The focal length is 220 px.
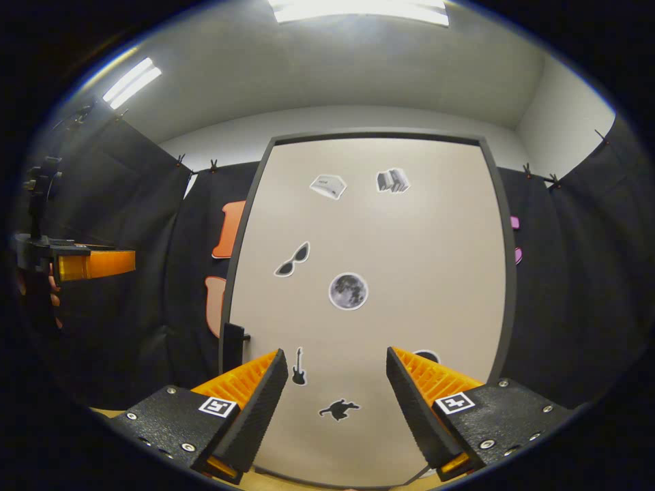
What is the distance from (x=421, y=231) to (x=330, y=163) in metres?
0.178

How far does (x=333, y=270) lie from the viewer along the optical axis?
26.2 centimetres

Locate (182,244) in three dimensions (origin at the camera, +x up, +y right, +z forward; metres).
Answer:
(0.010, -0.697, 0.888)

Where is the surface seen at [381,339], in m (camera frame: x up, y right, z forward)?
(-0.123, 0.062, 0.224)

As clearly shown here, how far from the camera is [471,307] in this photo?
8.33 inches

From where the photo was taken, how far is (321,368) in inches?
8.94

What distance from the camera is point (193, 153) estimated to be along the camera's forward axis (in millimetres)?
1649

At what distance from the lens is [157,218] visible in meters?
0.826

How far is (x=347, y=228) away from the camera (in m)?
0.275

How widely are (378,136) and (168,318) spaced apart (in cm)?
114.0

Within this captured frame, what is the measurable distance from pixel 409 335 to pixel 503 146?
2209 mm

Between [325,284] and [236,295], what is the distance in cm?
12.8

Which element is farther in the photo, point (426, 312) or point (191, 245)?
point (191, 245)

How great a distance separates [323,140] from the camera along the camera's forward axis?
1.104 feet

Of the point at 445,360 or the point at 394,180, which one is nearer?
the point at 445,360

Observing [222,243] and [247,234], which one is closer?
[247,234]

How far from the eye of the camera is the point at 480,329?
0.654ft
